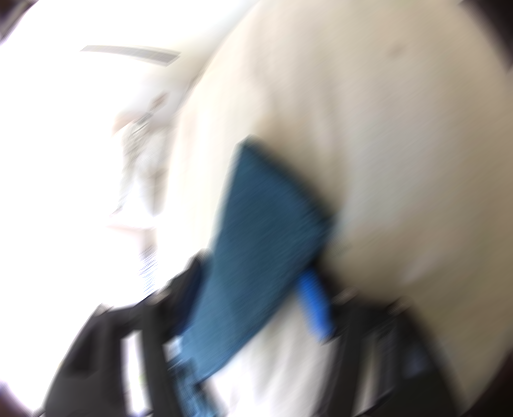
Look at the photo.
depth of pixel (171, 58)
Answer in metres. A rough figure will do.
1.3m
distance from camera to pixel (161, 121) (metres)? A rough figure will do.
1.8m
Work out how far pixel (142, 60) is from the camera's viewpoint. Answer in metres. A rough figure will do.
1.2m
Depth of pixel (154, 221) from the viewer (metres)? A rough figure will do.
1.2m
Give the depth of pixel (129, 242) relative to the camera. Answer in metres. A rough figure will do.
1.6m
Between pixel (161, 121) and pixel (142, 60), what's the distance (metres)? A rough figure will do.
0.7m
